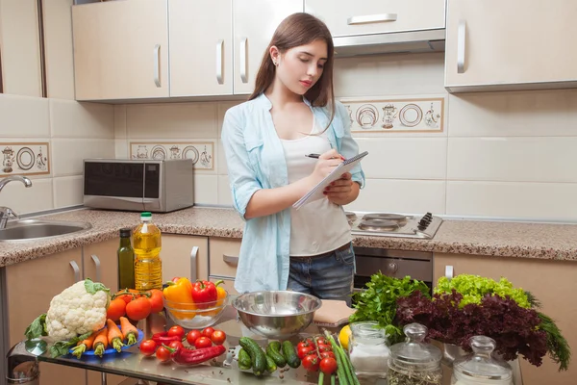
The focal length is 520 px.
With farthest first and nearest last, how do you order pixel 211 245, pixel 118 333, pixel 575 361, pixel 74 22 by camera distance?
pixel 74 22 > pixel 211 245 > pixel 575 361 > pixel 118 333

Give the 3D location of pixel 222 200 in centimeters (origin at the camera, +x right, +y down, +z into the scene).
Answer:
(-37, 5, 287)

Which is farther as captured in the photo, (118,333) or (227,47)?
(227,47)

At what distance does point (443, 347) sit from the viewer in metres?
0.96

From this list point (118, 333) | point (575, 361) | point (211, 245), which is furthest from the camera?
point (211, 245)

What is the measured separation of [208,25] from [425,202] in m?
1.35

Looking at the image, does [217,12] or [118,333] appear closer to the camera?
[118,333]

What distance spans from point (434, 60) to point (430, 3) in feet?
1.15

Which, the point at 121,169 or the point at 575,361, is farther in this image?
the point at 121,169

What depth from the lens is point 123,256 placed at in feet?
4.29

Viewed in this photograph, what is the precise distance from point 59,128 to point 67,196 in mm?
365

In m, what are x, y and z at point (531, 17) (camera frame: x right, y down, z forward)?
(0.93, -0.67, 1.98)

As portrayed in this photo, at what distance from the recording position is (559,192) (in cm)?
228

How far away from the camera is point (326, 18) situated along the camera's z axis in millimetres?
2258

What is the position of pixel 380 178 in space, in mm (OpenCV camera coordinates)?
(450, -68, 2535)

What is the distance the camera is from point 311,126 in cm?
168

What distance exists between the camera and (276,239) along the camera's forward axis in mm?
1627

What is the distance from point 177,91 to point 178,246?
79 cm

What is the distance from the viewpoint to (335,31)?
7.37 ft

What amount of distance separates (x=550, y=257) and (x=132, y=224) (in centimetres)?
173

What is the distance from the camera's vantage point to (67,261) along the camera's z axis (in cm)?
202

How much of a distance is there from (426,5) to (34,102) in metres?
1.87

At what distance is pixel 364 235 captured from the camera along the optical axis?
6.75 feet
